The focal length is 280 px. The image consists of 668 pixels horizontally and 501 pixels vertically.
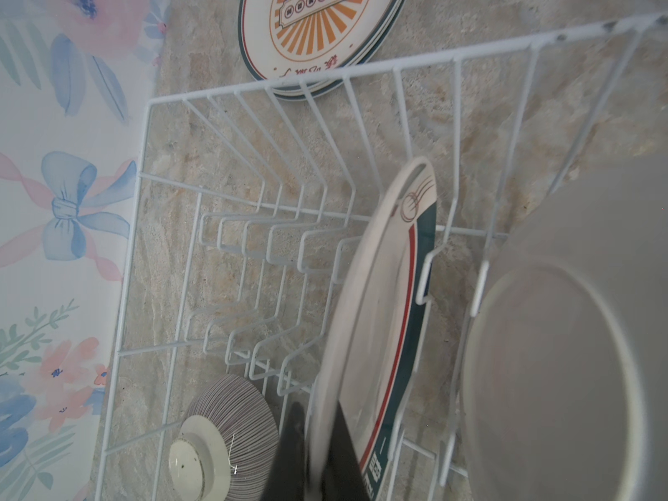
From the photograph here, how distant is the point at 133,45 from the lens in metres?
0.398

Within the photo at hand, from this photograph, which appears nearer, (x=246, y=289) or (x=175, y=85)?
(x=246, y=289)

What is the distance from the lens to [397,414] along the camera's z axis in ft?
0.539

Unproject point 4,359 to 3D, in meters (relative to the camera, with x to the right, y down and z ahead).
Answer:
(-0.450, 0.139, 0.338)

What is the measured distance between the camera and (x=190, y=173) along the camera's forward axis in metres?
0.360

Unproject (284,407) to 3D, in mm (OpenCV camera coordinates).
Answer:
(-50, 145, 271)

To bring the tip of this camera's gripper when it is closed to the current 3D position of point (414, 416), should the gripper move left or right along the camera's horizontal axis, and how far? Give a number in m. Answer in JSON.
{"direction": "right", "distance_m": 0.072}

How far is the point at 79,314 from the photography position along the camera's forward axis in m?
0.404

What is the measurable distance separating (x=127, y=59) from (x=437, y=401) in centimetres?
56.5

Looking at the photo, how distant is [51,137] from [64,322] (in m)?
0.251

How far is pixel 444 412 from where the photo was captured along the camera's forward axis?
0.717 ft

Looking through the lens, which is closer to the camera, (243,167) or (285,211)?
(285,211)

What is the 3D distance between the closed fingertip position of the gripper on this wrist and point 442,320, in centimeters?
16.0

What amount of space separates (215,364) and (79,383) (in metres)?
0.305

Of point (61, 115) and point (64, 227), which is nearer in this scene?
point (61, 115)

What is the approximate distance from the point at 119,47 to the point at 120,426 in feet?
1.756

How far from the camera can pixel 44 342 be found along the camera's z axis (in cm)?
37.2

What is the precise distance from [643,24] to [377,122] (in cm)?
17.3

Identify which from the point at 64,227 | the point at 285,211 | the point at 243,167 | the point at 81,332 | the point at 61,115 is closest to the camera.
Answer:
the point at 285,211

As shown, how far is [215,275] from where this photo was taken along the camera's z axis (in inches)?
13.02

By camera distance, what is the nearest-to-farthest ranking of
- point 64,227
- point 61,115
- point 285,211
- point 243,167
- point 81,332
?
point 285,211
point 243,167
point 61,115
point 64,227
point 81,332

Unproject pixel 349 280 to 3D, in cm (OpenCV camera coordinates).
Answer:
(0.4, 0.8, 8.2)

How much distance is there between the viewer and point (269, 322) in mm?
292

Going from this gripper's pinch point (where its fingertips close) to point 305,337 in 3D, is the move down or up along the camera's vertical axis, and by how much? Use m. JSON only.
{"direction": "down", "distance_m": 0.027}

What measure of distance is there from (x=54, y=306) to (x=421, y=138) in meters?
0.527

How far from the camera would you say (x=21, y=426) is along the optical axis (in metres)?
0.367

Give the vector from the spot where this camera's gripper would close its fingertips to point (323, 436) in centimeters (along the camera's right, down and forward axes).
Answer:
(0.7, -0.7, -1.9)
